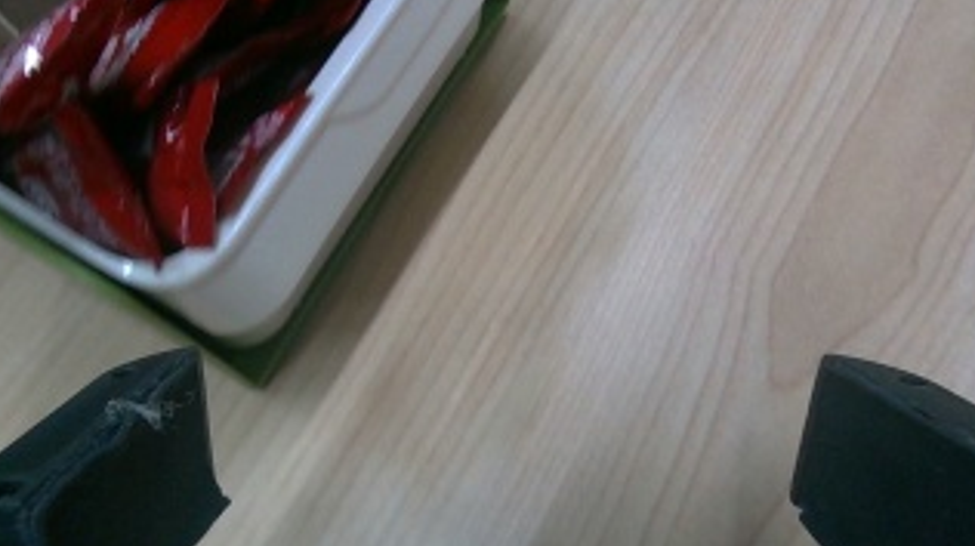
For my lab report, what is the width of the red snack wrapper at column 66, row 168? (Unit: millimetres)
12 mm
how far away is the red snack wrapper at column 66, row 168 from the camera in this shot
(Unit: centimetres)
10.6 cm
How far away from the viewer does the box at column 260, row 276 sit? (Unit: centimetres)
12.1 cm
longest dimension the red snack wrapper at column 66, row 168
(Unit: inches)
0.9 in
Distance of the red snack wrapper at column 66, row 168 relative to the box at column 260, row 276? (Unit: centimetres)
3.5 cm
